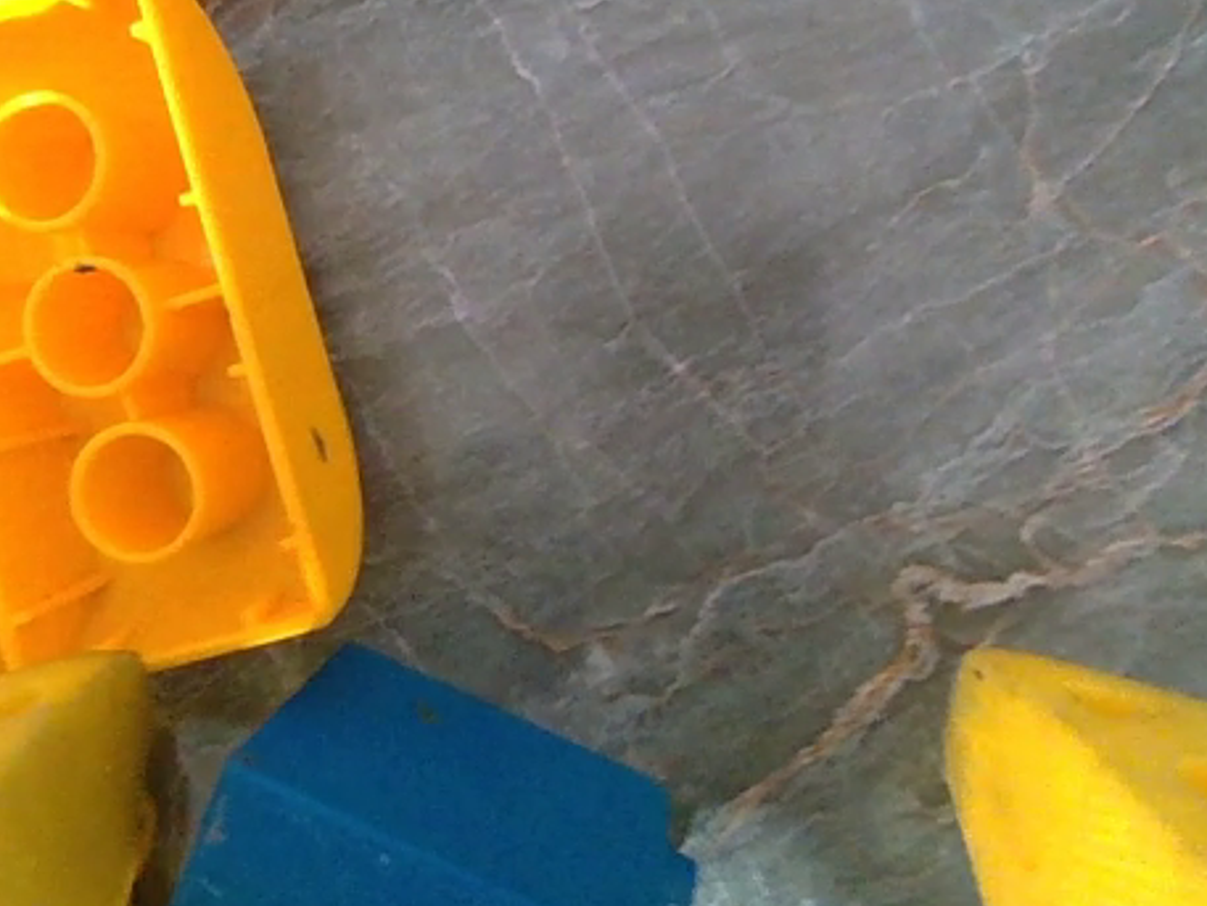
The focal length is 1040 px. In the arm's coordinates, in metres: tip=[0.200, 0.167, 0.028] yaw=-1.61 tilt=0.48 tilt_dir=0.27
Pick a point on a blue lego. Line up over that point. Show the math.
Blue lego: pixel (437, 825)
Spot straight below the gripper: (577, 644)
Offset right in the image ≈ -0.009 m
Offset up in the image ≈ -0.008 m
Image right, in the arm's axes = (cos(yaw), sin(yaw)) = (cos(-1.61), sin(-1.61)) = (-0.039, -0.999)
Image up, in the arm's axes = (-sin(yaw), cos(yaw)) = (0.999, -0.039)
Move = offset right × image right + offset up × image up = -0.009 × (-0.039, -0.999) + (-0.008) × (0.999, -0.039) = (-0.008, 0.009) m
Goal = tip + move = (0.200, 0.167) + (-0.008, 0.009) = (0.192, 0.176) m
Distance to move = √((-0.008)² + 0.009²) = 0.012 m
Lined up before the move (within 0.02 m)? 0.012 < 0.02, so yes
